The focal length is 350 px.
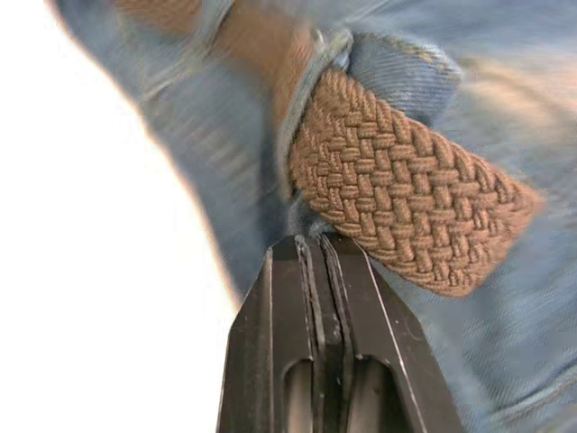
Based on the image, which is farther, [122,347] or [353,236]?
[122,347]

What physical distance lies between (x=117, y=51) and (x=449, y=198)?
0.551ft

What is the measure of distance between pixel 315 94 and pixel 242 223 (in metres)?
0.057

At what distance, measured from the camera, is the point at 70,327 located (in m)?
0.129

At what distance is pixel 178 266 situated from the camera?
0.460 feet

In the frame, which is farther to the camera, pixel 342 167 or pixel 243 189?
pixel 243 189

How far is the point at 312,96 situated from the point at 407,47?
0.092 ft

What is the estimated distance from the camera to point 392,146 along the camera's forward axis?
7.7 centimetres

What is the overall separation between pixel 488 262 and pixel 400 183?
0.026 m

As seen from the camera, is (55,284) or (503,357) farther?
(55,284)

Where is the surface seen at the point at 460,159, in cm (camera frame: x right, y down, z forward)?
(3.6, -1.2, 7.4)

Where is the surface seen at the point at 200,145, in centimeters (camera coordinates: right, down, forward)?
(-3.8, -2.9, 15.1)

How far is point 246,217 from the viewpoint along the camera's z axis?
130mm

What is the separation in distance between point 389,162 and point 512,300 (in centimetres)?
7.4

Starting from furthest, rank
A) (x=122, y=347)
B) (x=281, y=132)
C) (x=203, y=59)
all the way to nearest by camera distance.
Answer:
(x=203, y=59) → (x=122, y=347) → (x=281, y=132)

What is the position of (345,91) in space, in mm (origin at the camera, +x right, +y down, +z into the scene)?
(13, -29, 84)

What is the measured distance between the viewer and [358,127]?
0.265 feet

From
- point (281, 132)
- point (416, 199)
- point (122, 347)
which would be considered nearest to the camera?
point (416, 199)

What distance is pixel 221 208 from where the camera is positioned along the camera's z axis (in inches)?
5.35

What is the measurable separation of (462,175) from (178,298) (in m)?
0.106

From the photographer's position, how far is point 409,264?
0.076 metres

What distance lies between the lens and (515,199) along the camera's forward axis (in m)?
0.075

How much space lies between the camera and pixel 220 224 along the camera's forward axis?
0.435 ft
